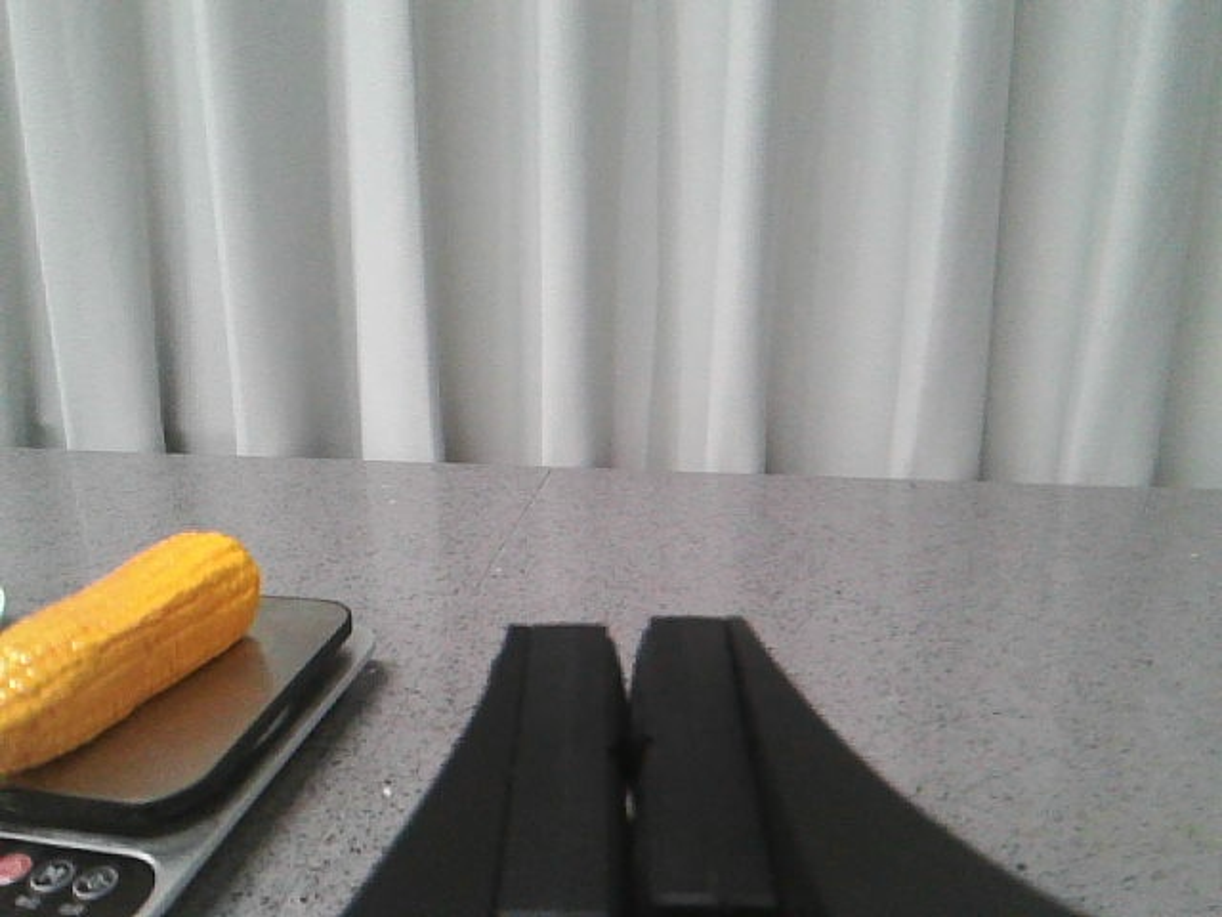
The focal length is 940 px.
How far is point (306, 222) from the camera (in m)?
0.746
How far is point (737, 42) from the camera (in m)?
0.656
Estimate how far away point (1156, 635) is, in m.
0.470
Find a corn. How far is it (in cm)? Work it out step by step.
Position in the image: (111, 644)
Edge pixels: (84, 591), (145, 699)
Span in pixels = sqrt((145 - 84)^2 + (699 - 591)^2) = 124 px
True span: about 4.4 cm
Depth = focal length * true span / span in pixels = 940 * 4.4 / 124 = 33.4 cm
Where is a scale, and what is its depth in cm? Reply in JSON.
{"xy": [107, 830], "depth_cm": 29.8}
